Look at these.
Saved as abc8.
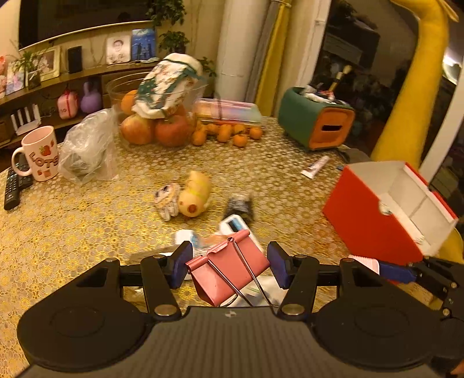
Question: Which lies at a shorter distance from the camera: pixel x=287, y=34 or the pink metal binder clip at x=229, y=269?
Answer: pink metal binder clip at x=229, y=269

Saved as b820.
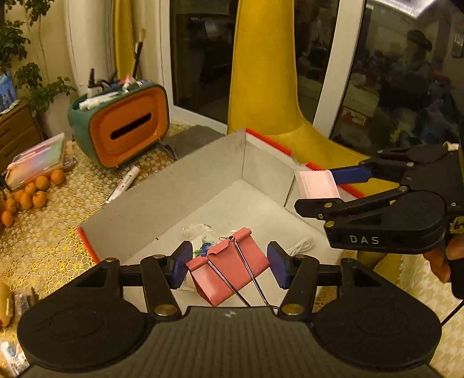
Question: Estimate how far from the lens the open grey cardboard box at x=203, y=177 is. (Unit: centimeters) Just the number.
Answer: 32.2

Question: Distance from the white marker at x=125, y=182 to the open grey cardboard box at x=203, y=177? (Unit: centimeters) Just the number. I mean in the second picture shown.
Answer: 16.3

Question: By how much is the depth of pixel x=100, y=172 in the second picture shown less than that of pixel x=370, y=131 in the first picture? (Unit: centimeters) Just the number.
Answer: 173.3

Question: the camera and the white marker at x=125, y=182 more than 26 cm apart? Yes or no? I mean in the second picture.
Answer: Yes.

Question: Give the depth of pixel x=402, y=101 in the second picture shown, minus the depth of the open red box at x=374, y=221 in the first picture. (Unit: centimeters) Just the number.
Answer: 47.4

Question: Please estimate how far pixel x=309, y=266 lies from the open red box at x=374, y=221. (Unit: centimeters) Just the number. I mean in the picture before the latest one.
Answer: 26.8

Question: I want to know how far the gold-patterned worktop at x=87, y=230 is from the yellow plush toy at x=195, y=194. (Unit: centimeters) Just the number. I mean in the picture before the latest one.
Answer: 18.7

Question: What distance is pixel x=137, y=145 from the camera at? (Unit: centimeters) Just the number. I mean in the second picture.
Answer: 42.3

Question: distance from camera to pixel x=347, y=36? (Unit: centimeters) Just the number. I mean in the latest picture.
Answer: 58.5

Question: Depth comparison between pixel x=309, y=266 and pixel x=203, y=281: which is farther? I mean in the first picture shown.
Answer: pixel x=203, y=281

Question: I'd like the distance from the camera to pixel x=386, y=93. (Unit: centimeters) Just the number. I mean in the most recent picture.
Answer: 76.6

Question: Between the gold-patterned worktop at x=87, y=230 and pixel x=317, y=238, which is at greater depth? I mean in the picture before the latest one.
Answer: pixel x=317, y=238

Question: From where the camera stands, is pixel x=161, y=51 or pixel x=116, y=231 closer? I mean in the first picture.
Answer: pixel x=116, y=231

